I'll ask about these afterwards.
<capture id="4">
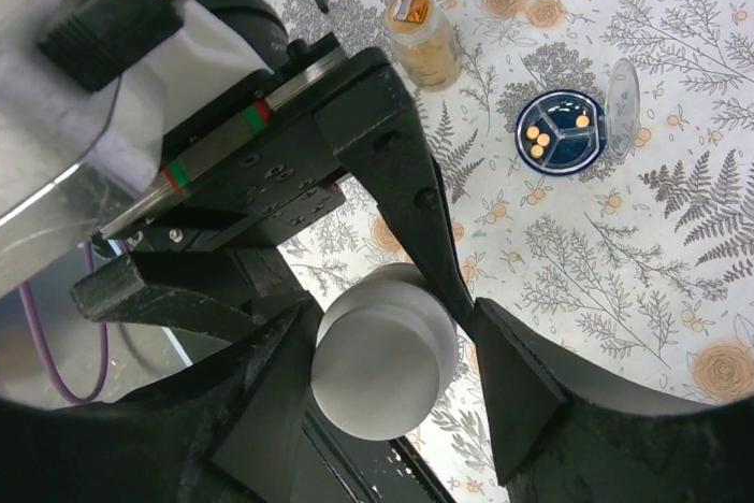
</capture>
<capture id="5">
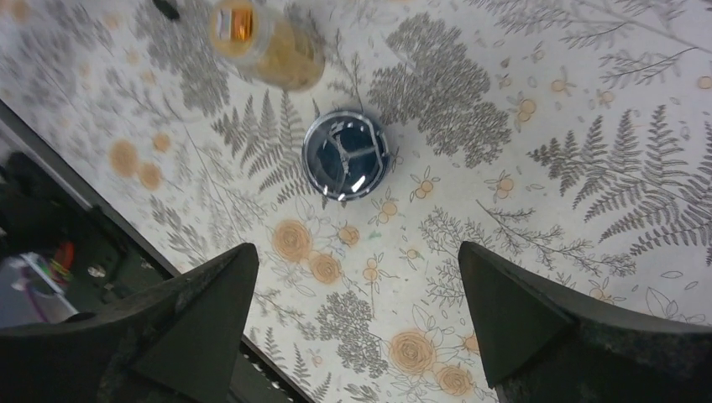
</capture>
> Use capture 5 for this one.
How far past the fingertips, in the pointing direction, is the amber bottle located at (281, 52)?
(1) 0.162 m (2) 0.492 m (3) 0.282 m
(1)
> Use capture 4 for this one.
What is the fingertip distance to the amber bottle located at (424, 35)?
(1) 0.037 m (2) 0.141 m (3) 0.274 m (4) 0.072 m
(3)
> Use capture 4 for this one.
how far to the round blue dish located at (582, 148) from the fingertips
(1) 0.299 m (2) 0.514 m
(1)
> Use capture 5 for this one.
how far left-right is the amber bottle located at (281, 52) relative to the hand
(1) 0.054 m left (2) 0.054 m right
(1)
